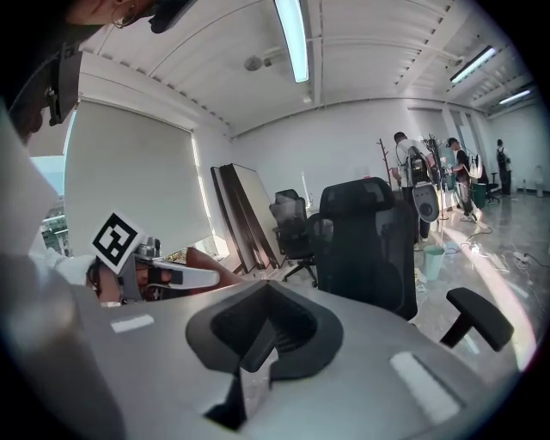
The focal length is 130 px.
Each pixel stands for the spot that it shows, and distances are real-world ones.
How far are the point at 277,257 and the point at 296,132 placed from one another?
2381 millimetres

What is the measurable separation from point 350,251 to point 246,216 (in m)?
1.649

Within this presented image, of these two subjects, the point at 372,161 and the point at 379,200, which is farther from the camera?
the point at 372,161

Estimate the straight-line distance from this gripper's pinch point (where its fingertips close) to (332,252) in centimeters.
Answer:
56.2

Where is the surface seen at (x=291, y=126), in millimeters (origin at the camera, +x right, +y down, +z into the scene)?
(379, -1829, 2329)

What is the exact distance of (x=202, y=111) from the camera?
1.675m

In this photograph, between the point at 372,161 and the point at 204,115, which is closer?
the point at 204,115

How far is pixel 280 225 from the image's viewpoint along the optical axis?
5.874ft

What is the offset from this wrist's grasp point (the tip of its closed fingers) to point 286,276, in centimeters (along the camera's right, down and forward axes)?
(17.7, 70.5, 145.2)

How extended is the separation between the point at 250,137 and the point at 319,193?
1.905 meters

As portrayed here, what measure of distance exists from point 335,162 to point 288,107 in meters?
1.474

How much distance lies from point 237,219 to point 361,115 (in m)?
3.091

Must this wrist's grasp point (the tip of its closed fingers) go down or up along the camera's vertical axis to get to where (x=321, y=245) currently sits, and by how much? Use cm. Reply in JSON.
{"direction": "down", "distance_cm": 8.9}

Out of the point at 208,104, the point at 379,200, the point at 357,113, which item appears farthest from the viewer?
the point at 357,113

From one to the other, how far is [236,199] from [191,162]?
96.3 centimetres

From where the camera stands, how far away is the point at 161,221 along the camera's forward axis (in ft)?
4.136

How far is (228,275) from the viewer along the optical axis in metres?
0.204

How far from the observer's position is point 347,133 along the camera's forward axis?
205.0 centimetres

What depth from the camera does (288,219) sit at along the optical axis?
180.8 cm

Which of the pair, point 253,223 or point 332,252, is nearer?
point 332,252

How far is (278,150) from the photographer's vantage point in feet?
8.180

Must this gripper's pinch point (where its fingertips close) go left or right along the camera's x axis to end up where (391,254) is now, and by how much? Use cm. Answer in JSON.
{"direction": "right", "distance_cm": 51.4}

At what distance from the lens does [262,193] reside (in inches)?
97.40

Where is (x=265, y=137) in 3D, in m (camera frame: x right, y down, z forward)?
(-0.151, -1.667, 2.510)

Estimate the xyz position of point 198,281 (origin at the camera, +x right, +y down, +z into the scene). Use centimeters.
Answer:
(-11.1, 9.6, 16.5)

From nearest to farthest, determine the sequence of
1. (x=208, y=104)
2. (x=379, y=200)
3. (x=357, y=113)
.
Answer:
(x=379, y=200) → (x=208, y=104) → (x=357, y=113)

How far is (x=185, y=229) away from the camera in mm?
1552
